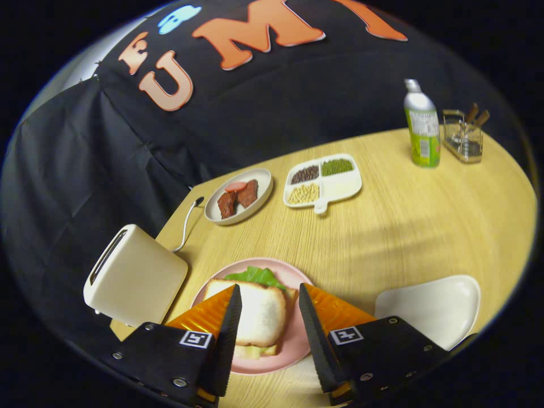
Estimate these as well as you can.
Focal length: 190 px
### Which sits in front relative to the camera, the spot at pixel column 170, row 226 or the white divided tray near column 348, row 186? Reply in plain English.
Between the spot at pixel column 170, row 226 and the white divided tray near column 348, row 186, the one more in the foreground is the white divided tray near column 348, row 186.

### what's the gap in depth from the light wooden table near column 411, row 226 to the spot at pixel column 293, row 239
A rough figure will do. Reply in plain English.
The range offset of the spot at pixel column 293, row 239 beyond the light wooden table near column 411, row 226 is 10 centimetres.

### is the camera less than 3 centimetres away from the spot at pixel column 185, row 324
No

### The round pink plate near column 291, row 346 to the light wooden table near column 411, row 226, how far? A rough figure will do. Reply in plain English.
The Euclidean distance from the round pink plate near column 291, row 346 to the light wooden table near column 411, row 226 measures 24 centimetres.

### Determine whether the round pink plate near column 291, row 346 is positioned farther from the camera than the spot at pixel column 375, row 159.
No

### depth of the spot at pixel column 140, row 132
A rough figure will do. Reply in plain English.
The distance from the camera to the spot at pixel column 140, row 132 is 82 centimetres.

